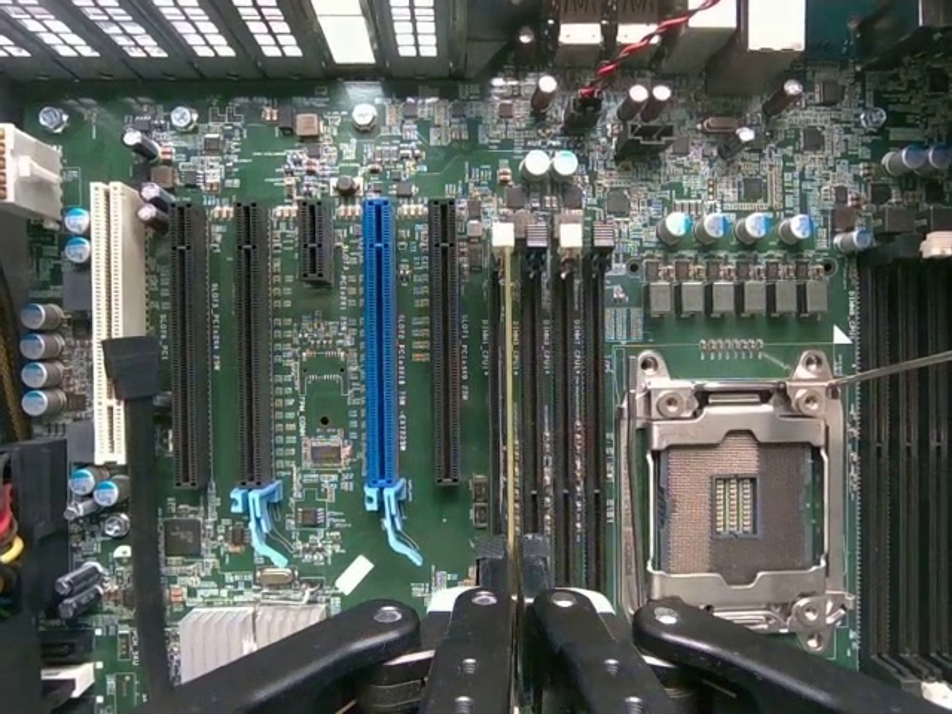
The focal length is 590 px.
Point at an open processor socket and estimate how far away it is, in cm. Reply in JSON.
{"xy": [737, 482], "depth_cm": 19.5}
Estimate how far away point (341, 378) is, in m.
0.192
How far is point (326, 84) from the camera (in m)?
0.191
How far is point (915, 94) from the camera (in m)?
0.198
